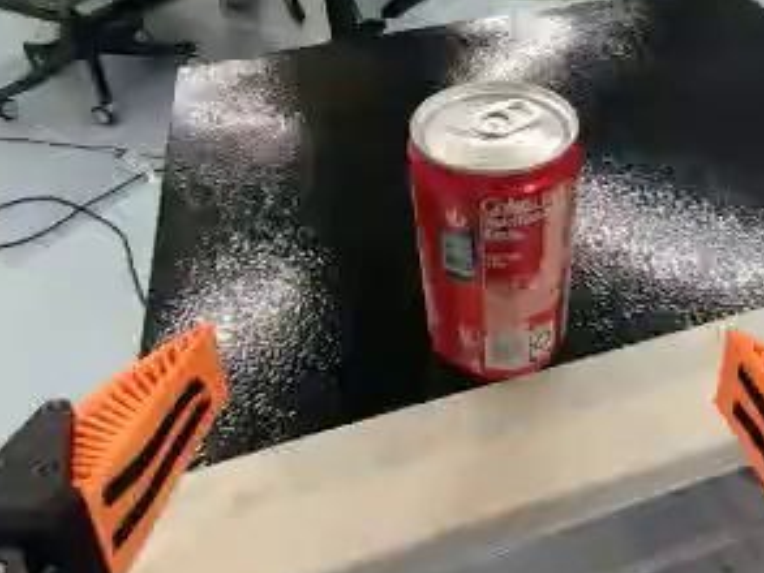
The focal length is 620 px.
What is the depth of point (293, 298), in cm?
28.2
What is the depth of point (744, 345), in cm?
16.8
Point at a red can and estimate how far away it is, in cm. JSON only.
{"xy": [494, 240], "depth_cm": 19.8}
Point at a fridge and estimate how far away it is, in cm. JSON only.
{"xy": [760, 147], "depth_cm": 36.5}
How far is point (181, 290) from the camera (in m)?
0.287
